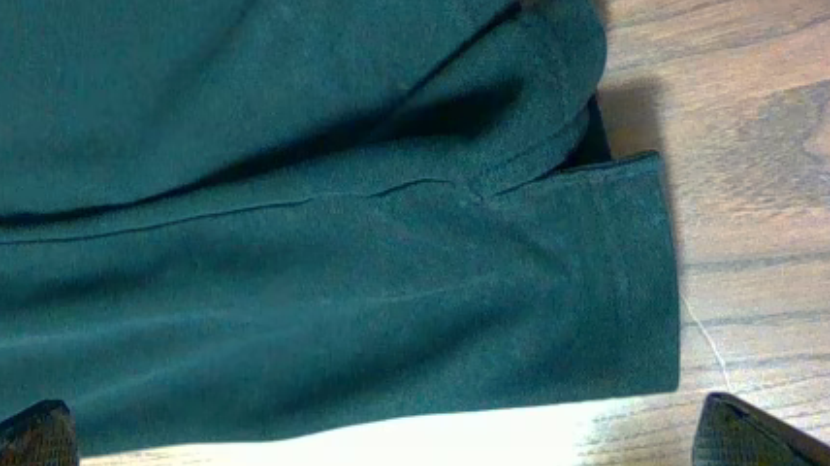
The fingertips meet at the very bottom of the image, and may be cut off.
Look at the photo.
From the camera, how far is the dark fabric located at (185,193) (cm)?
It's about 23.8 cm away.
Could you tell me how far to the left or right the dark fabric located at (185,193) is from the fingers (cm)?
My estimate is 7.5 cm to the left.
